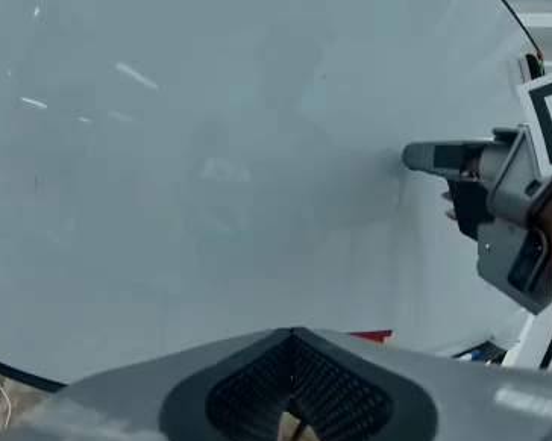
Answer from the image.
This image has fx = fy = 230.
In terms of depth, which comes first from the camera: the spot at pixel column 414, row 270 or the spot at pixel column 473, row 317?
the spot at pixel column 414, row 270
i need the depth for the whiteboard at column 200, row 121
17.7 cm
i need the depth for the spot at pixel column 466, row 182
16.1 cm
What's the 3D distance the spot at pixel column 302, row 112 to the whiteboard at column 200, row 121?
9.2 cm
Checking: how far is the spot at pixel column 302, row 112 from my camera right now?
19.9 cm
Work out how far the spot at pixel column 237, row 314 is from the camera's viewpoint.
21.4 cm
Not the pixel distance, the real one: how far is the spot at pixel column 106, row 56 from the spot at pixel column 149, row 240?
16.6 cm
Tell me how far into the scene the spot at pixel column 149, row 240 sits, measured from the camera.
18.2 cm
